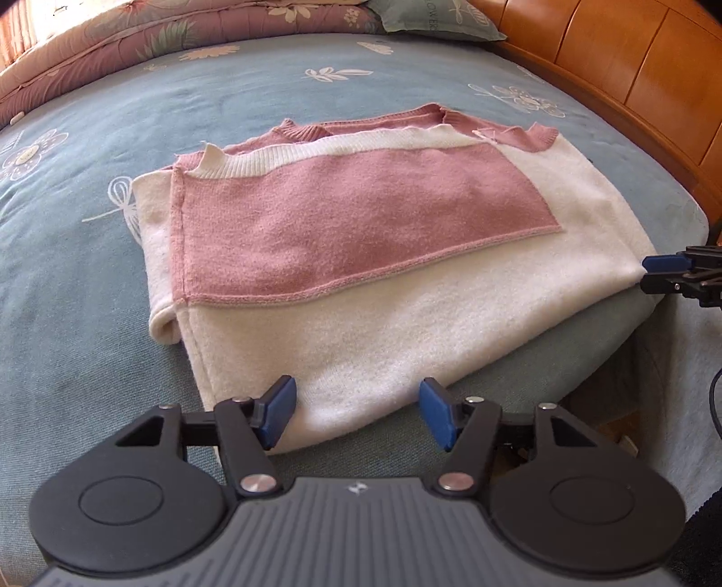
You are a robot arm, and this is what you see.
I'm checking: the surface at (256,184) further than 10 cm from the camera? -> Yes.
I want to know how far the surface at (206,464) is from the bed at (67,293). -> Approximately 16.5 cm.
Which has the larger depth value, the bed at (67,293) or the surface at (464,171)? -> The surface at (464,171).
